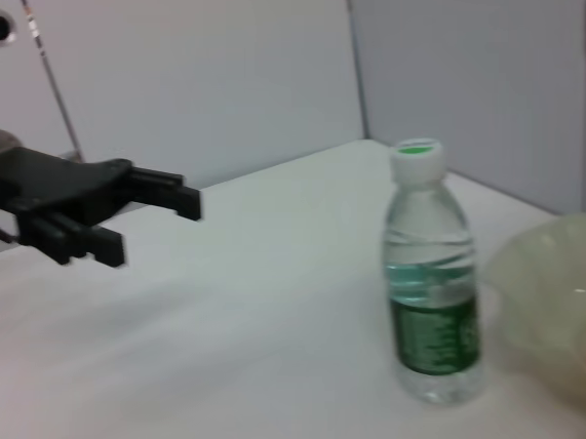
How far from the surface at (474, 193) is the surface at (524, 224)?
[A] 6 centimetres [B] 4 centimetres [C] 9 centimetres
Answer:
C
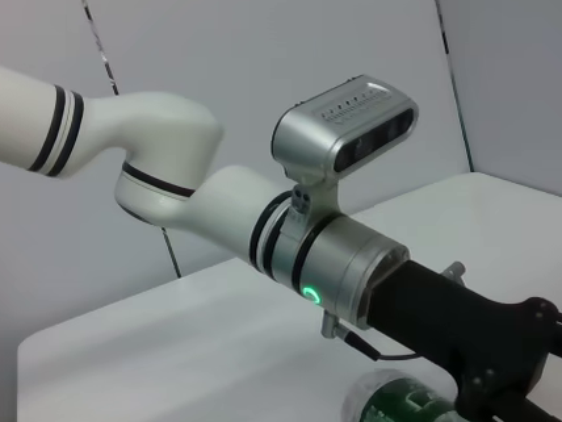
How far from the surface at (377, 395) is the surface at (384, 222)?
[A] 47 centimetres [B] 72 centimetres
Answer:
A
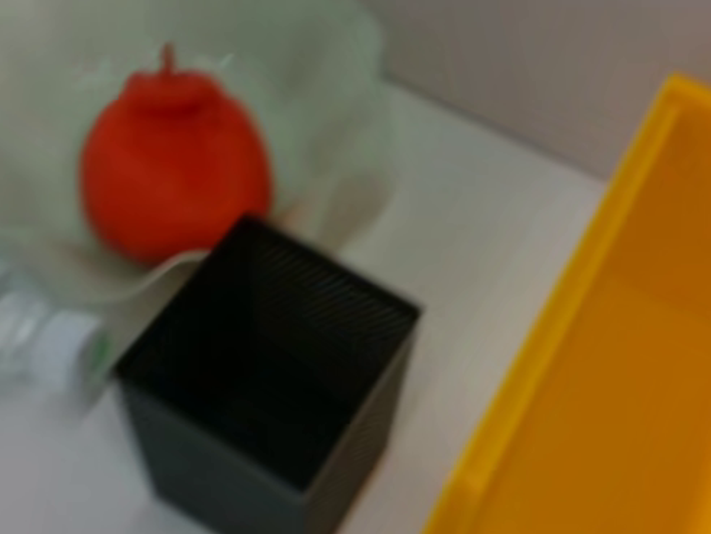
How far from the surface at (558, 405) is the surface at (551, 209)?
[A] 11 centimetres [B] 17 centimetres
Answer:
A
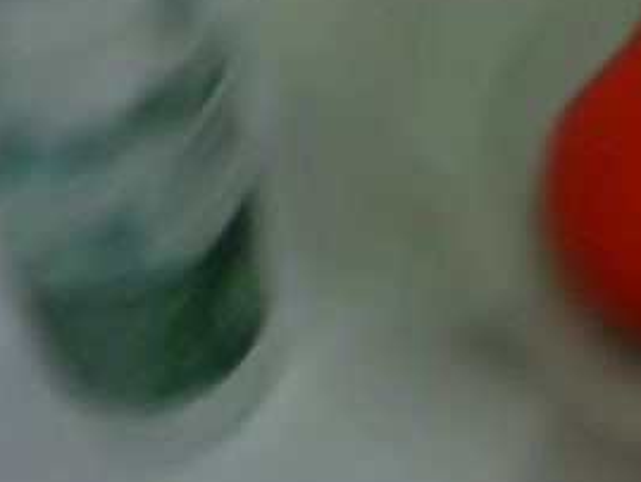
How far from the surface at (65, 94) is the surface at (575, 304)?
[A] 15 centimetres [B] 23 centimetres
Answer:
A
